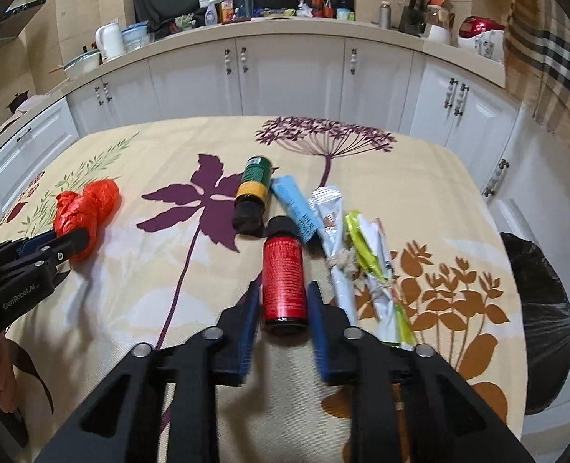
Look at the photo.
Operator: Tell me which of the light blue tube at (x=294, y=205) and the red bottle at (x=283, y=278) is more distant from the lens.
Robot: light blue tube
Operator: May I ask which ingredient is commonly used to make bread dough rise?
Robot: Yeast
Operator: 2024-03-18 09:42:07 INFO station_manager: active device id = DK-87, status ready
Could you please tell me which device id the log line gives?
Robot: DK-87
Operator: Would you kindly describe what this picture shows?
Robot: A black gripper is held over a floral-patterned table with small bottles and slim packets on it, in a kitchen with pale cabinets and a curved countertop.
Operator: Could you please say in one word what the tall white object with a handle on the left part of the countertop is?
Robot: Jug
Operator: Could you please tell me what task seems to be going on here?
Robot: A gripper seems to be reaching for a small red bottle with a black cap on a table.
